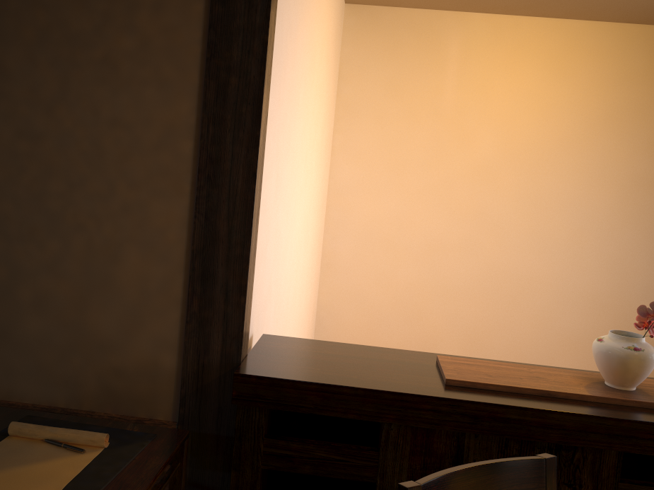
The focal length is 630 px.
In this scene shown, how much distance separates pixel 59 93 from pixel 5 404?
3.29 ft

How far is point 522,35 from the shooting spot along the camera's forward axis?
5.17 m

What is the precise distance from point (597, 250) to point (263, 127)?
4.21 metres

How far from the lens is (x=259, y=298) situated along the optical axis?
7.75 ft

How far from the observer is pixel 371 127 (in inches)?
210

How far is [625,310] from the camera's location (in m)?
5.32

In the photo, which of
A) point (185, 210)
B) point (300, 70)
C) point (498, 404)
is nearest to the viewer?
point (498, 404)

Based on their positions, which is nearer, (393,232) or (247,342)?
(247,342)

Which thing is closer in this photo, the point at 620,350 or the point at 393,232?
the point at 620,350

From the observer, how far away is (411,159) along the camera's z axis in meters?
5.33

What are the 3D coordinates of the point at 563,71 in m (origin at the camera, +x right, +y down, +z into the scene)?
(1.95, -1.43, 5.18)

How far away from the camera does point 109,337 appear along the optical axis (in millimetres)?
1973

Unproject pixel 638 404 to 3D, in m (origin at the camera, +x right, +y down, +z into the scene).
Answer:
(0.92, 0.47, 1.88)

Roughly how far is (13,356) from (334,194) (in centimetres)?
365

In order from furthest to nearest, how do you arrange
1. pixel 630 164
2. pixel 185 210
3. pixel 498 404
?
1. pixel 630 164
2. pixel 185 210
3. pixel 498 404

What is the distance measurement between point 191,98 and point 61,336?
86 cm

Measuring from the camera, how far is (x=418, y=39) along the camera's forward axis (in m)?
5.23

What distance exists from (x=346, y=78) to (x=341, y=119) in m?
0.35

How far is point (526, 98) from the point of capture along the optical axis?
5216mm

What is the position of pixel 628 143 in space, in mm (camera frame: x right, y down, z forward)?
(2497, -843, 5194)

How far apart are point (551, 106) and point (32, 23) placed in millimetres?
4345

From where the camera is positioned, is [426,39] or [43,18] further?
[426,39]

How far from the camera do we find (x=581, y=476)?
1.81 m
